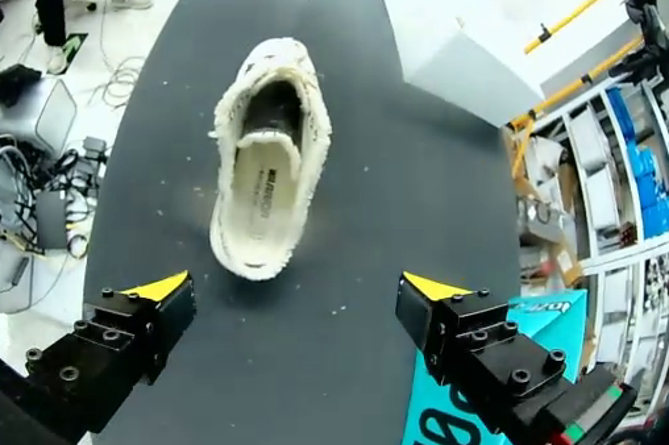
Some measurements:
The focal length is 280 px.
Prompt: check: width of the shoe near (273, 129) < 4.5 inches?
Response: yes

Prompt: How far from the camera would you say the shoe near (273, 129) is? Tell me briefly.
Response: The depth of the shoe near (273, 129) is 21.5 centimeters.

